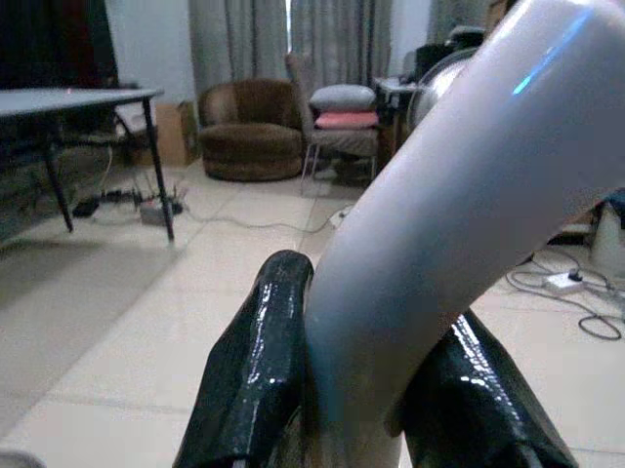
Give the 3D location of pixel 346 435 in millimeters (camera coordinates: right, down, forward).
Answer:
(6, 35, 68)

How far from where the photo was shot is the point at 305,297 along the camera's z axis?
0.070m

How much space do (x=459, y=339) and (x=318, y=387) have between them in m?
0.024

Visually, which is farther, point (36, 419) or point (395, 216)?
point (36, 419)

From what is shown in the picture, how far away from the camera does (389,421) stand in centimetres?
6.8

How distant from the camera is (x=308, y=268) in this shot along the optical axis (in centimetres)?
8.1

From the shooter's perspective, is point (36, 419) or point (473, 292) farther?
point (36, 419)

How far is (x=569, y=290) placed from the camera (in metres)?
1.237

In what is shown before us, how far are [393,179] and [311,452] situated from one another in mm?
51

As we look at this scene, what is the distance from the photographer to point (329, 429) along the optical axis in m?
0.067

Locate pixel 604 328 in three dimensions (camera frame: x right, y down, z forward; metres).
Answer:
(0.813, 0.268, 1.097)

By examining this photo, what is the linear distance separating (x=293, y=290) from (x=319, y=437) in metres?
0.026

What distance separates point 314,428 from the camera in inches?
2.69

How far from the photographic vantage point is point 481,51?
2.62 inches

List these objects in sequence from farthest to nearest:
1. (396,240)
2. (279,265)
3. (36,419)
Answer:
(36,419), (279,265), (396,240)

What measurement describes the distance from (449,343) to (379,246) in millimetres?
20

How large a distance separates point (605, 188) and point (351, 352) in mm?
47

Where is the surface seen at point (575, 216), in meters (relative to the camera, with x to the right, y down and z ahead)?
(0.042, -0.002, 0.063)

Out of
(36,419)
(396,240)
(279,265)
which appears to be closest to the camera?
(396,240)

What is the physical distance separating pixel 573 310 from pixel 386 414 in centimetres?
135.5

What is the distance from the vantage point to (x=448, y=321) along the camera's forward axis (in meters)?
0.060

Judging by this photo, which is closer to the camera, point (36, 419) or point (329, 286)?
point (329, 286)

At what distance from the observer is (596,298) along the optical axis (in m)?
1.214
